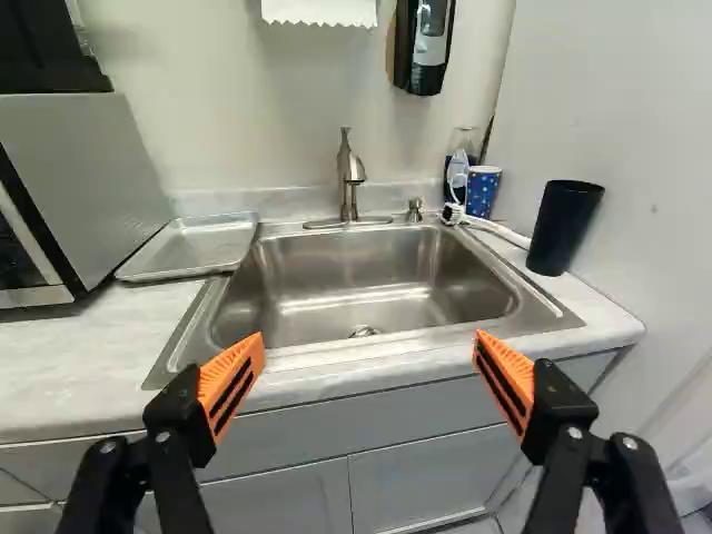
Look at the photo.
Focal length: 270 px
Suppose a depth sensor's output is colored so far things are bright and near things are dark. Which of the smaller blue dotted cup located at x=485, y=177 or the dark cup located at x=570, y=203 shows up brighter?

the smaller blue dotted cup

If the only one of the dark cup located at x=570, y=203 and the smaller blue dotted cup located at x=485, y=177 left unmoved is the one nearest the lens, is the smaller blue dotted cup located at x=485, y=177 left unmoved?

no

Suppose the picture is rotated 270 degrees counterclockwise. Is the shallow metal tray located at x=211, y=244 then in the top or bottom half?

top

